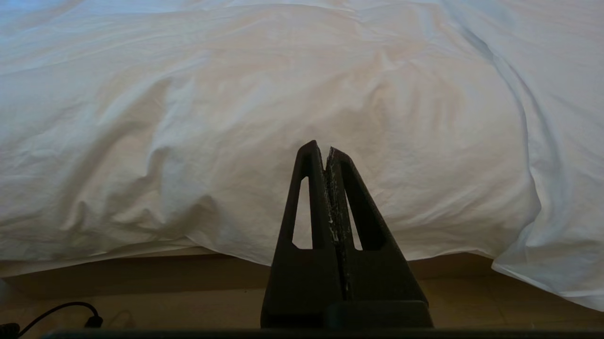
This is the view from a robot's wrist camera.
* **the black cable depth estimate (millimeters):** 756
